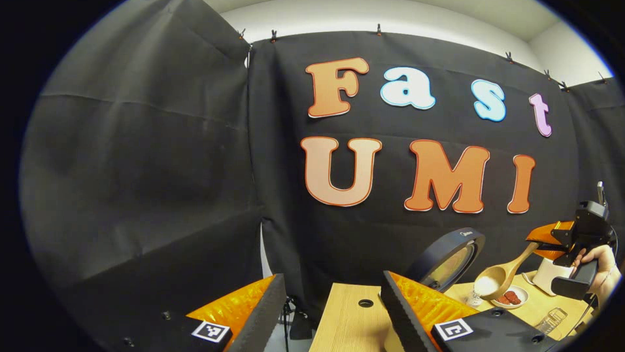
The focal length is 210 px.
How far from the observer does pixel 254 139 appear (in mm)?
913

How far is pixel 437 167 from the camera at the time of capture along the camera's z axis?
27.93 inches

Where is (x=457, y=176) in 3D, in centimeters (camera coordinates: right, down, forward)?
(57.6, -0.3, 68.5)

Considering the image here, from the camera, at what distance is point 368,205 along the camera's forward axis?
0.804 metres

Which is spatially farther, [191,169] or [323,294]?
[323,294]

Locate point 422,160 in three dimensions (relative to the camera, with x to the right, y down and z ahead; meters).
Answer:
(0.422, -0.072, 0.726)

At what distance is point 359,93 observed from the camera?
793 millimetres

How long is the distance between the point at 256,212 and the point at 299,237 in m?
0.254

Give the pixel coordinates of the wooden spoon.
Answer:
[498, 276]

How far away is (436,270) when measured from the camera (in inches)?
13.27

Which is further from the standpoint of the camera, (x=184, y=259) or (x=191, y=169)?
(x=191, y=169)

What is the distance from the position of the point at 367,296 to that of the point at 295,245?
465mm

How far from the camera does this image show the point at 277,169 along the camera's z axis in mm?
930

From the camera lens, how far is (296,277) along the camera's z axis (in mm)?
1009

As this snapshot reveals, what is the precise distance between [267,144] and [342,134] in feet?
1.123

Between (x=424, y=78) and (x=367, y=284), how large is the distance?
1.103 metres

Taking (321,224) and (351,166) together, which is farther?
(321,224)

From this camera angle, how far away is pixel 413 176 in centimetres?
74.1
